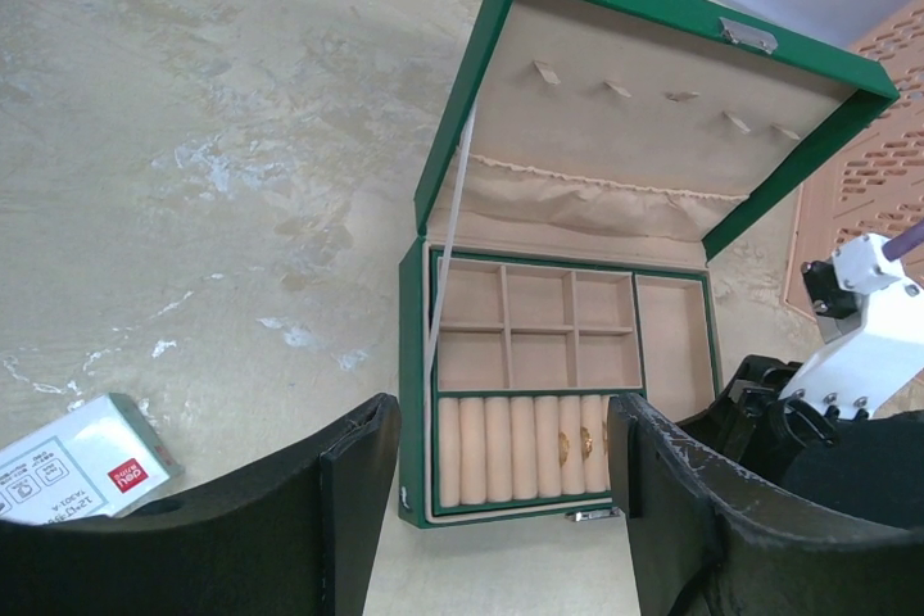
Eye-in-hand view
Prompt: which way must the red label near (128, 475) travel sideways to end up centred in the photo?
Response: right

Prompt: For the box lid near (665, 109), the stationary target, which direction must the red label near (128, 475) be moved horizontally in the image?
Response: right

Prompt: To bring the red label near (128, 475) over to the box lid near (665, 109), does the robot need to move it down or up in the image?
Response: up

